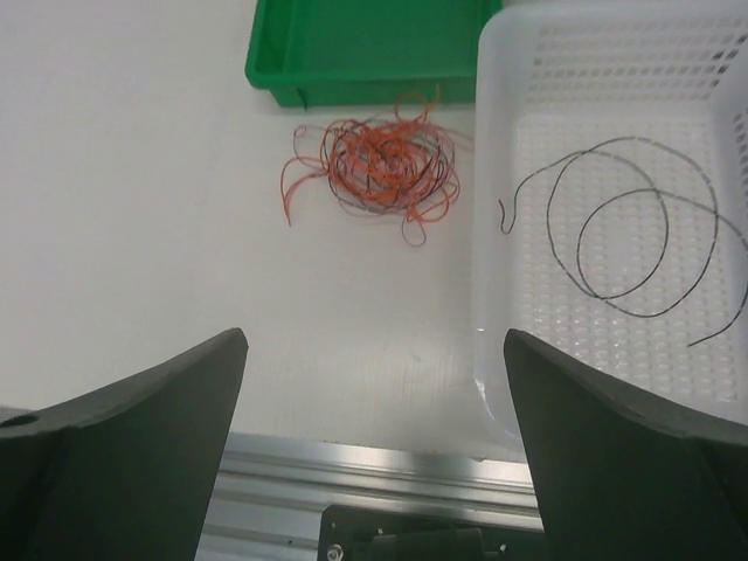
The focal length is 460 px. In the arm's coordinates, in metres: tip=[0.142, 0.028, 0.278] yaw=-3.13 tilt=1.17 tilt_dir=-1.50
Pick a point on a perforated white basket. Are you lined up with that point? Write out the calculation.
Perforated white basket: at (650, 76)
Spot straight below the gripper: (415, 389)
Error right in the picture ≈ 0.221 m
Error up in the picture ≈ 0.271 m
Picture right, in the arm's axes = (cos(yaw), sin(yaw)) = (cos(-3.13), sin(-3.13)) = (-1.000, -0.012)
Picture up, in the arm's axes = (-sin(yaw), cos(yaw)) = (0.012, -1.000)
Move = error right · picture right + error up · picture up = 0.221 · (-1.000, -0.012) + 0.271 · (0.012, -1.000) = (-0.218, -0.274) m
Target = tip + move = (0.142, 0.028) + (-0.218, -0.274) = (-0.076, -0.246) m
Length of the move = √((-0.218)² + (-0.274)²) = 0.350 m
Lined up (within 0.02 m)? 0.350 ≥ 0.02, so no
